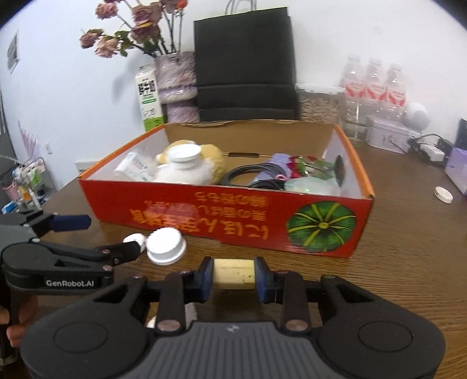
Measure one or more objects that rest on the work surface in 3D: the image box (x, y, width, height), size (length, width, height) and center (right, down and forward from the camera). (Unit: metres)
1. white plastic cap: [146, 227, 41, 38]; [0.039, 0.035, 0.017]; [-0.068, 0.058, 0.208] m

